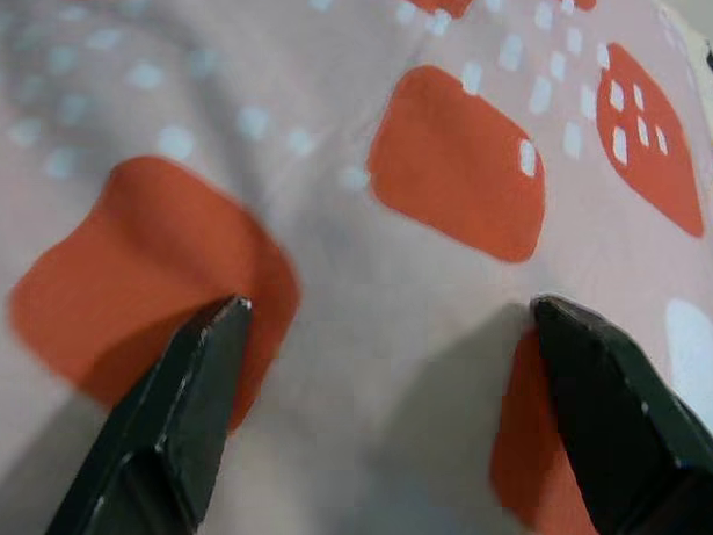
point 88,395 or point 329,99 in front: point 88,395
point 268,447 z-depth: 92 mm
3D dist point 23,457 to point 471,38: 151 mm
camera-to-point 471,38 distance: 142 mm
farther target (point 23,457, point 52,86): point 52,86
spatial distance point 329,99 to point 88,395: 88 mm
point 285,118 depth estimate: 117 mm
